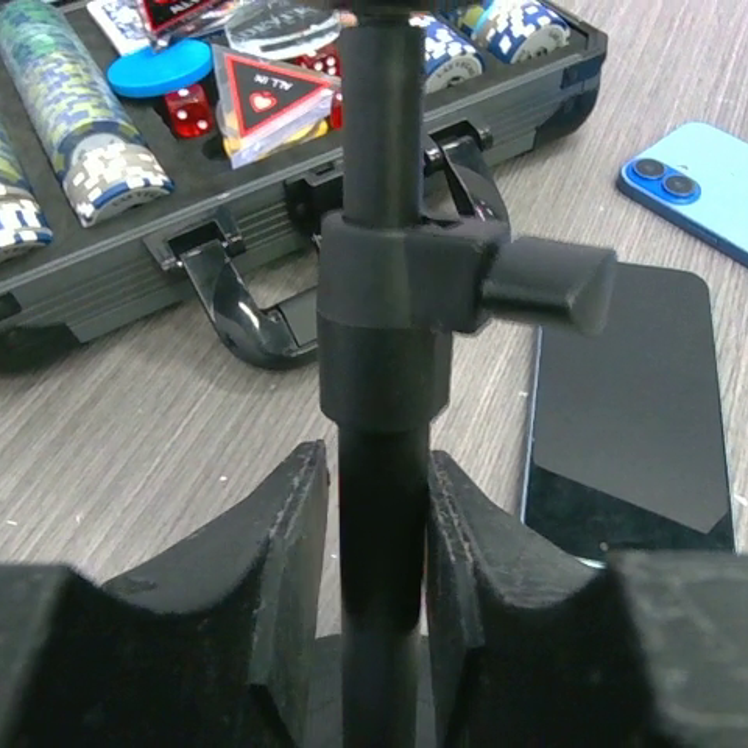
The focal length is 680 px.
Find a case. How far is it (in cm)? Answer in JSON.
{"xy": [165, 256], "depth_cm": 26.1}
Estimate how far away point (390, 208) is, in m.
0.10
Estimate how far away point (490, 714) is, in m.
0.06
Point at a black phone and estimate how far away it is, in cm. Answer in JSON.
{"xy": [628, 490], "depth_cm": 23.8}
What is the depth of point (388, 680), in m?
0.13
